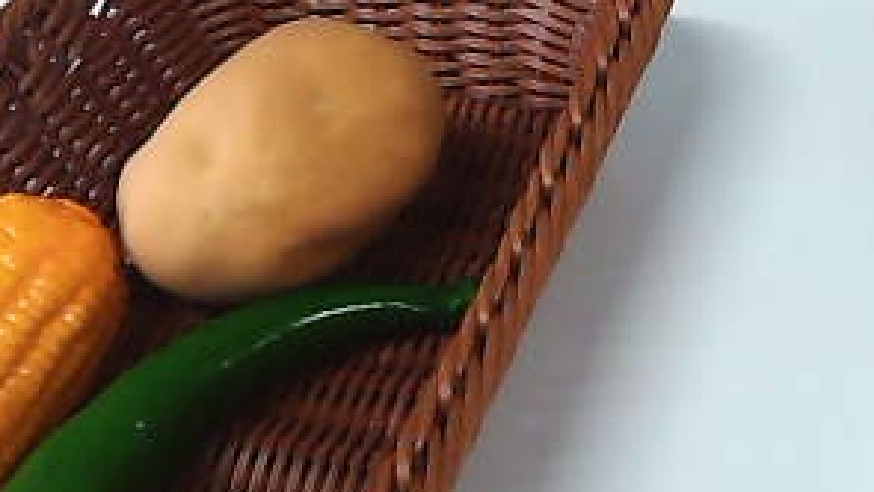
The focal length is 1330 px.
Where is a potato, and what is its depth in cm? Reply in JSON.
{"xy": [285, 152], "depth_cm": 32.6}
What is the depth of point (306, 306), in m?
0.34
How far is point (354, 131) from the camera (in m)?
0.33
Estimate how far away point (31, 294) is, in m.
0.33
